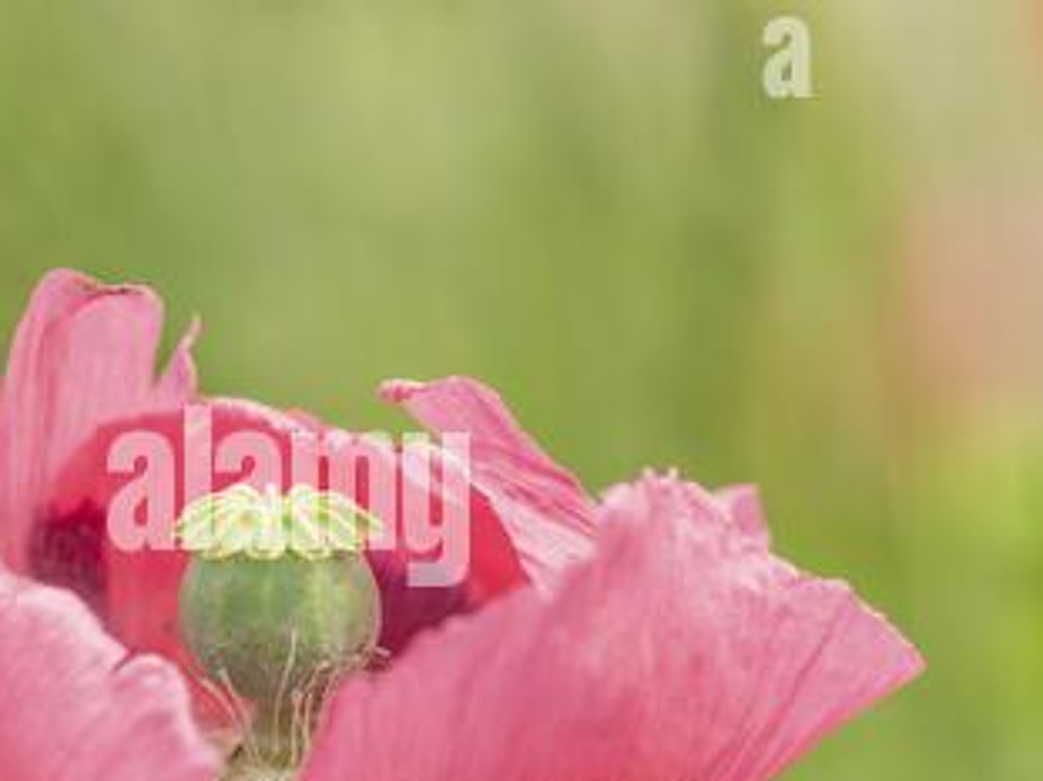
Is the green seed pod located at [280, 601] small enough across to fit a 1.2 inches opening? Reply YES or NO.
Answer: YES
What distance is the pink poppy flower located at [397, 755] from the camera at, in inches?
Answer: 13.2
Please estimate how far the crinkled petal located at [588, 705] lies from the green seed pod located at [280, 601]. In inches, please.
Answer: 1.6
